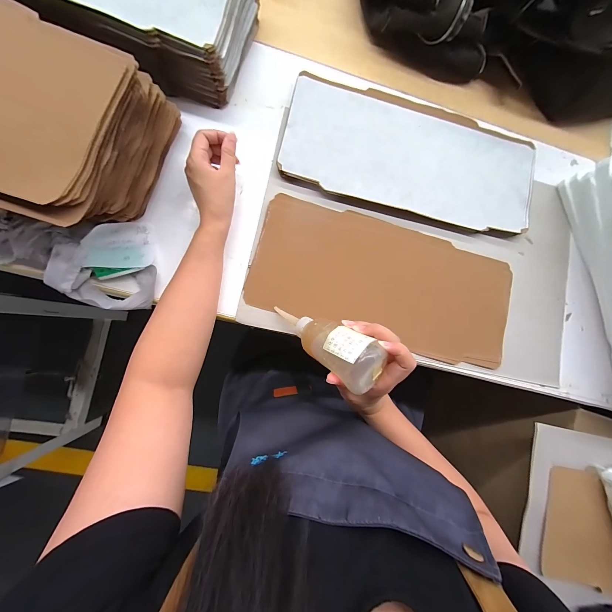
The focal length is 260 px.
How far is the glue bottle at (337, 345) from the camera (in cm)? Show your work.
Endpoints: (276, 307), (370, 389)
Actual size ≈ 16.0 cm
Apparent size = sqrt((370 - 276)^2 + (389 - 307)^2) = 125 px
Distance from the camera = focal length * actual size / apparent size = 260 * 16.0 / 125 = 33.3 cm
